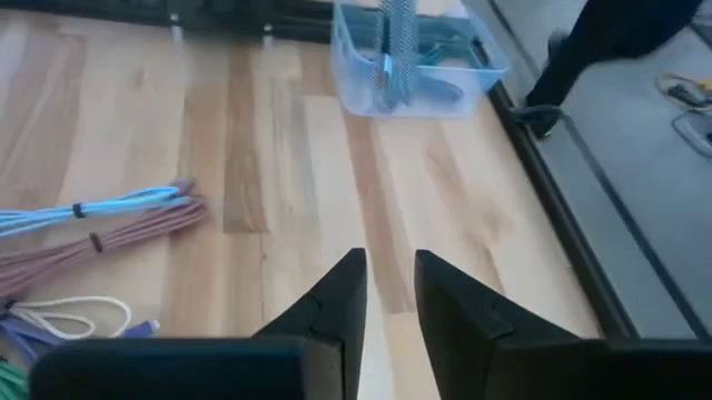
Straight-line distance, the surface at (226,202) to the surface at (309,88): 188 mm.
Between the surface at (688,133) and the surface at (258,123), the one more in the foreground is the surface at (258,123).
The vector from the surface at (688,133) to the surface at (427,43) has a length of 2702 mm.
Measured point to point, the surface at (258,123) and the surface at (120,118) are 133 mm apart.
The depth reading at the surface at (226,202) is 334 mm.
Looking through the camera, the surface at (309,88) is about 442 mm away.
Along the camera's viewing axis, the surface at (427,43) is 530 mm out.
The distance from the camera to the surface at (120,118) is 355 mm.
